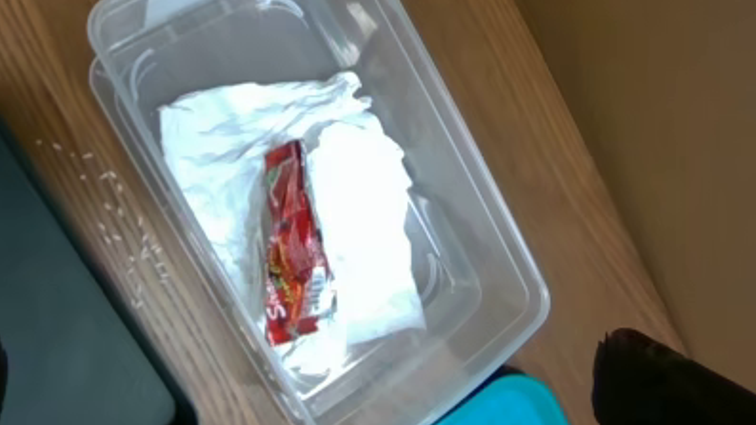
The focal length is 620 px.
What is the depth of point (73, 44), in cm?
43.4
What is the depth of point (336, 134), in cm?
44.8
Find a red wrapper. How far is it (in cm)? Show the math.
Position in the image: (298, 269)
Edges: (299, 143), (299, 336)
Apparent span = 336 − 143 = 193 px
Real span ≈ 12.9 cm
Depth = focal length × real span / apparent span = 620 × 12.9 / 193 = 41.4 cm
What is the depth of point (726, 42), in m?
0.423
